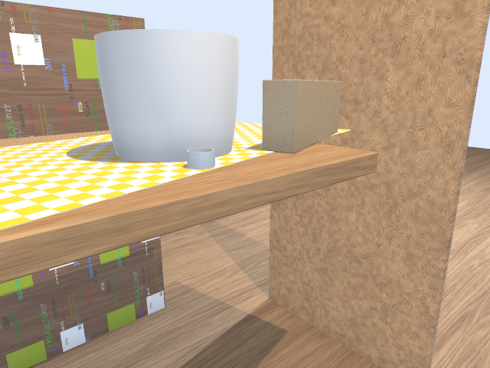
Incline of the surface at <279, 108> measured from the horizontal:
90 degrees
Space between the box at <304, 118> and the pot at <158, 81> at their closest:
3.3 cm
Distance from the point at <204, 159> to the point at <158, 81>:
9.9 cm
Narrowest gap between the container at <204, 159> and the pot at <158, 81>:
1.4 cm
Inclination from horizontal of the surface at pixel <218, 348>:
0 degrees
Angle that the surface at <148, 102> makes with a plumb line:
4 degrees
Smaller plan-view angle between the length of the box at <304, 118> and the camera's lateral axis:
63 degrees
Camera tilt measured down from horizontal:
16 degrees
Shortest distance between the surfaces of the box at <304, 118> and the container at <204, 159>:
10.8 cm
